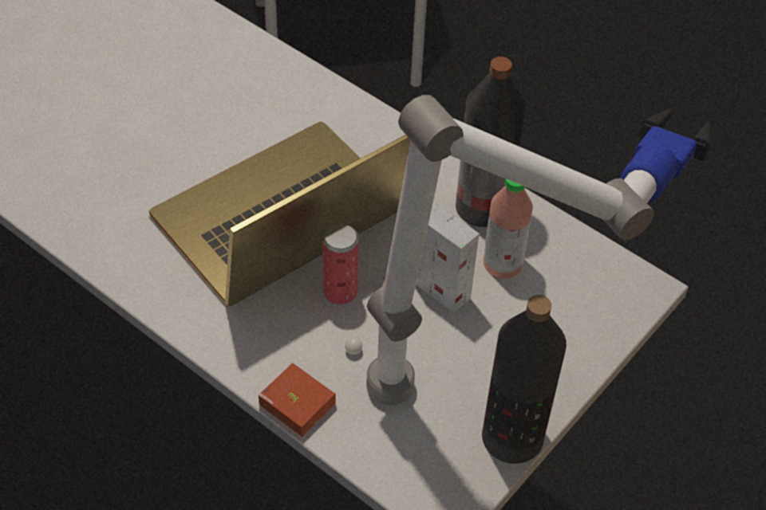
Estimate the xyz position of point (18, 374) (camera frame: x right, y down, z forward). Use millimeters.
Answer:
(-803, 265, 2824)

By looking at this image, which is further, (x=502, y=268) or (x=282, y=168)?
(x=282, y=168)

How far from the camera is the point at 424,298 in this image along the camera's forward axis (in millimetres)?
1956

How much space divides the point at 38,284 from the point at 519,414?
1636mm

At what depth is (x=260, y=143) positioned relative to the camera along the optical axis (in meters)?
2.153

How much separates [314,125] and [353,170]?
353mm

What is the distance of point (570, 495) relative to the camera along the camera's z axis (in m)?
2.673

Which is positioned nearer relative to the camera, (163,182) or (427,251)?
(427,251)

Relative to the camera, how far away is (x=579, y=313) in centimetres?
194.6

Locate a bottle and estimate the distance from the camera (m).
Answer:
(523,383), 1.624 m

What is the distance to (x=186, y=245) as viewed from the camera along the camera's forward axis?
1.994m

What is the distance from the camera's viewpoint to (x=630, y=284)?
198.4 centimetres

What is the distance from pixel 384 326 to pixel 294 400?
199mm

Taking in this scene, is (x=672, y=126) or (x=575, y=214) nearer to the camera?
(x=575, y=214)

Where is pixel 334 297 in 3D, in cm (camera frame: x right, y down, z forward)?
(-7.3, 6.4, 192.8)

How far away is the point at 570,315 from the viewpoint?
194.2 centimetres

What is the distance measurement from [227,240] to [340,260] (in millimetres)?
234

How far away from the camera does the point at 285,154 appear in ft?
6.962
